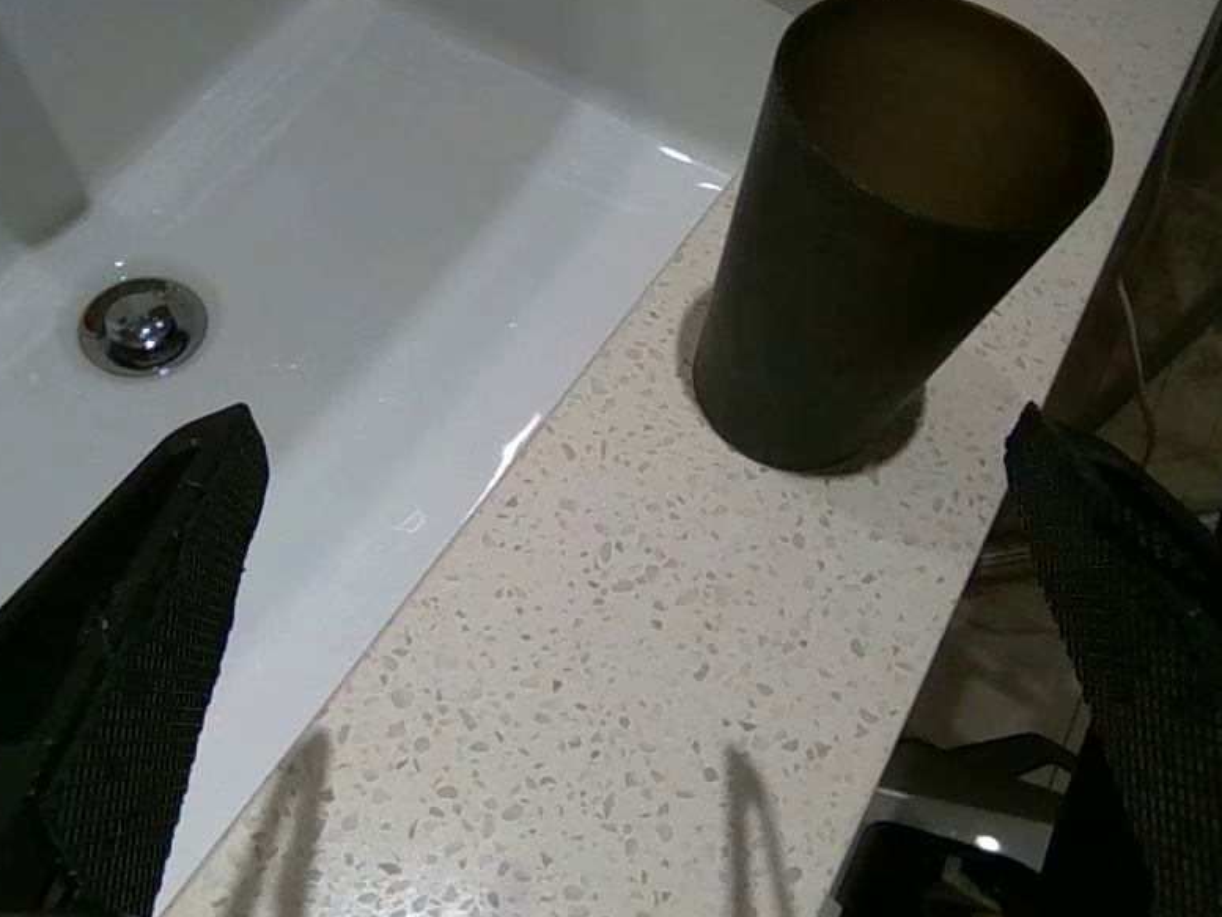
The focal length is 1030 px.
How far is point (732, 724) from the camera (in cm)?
26.8
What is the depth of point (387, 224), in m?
0.520
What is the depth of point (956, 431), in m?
0.320
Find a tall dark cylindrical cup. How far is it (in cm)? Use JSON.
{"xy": [936, 143], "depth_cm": 25.5}
